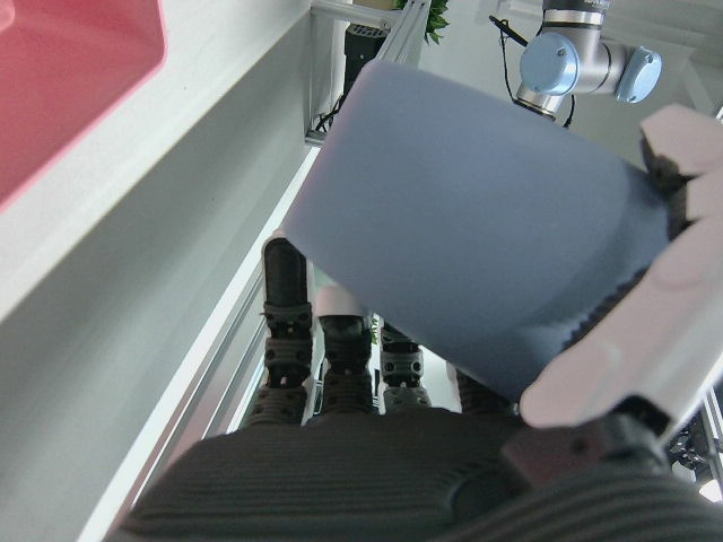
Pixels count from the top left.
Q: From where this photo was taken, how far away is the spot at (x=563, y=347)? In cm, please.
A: Depth: 12.1 cm.
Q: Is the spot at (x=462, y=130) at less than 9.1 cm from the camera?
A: no
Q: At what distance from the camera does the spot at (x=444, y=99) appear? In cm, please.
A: 12.5 cm from the camera.
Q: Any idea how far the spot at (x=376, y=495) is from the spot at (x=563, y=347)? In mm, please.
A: Estimated: 58 mm.
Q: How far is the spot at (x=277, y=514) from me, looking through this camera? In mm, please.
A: Looks like 86 mm.
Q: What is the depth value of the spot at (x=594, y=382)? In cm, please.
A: It's roughly 8.6 cm from the lens.
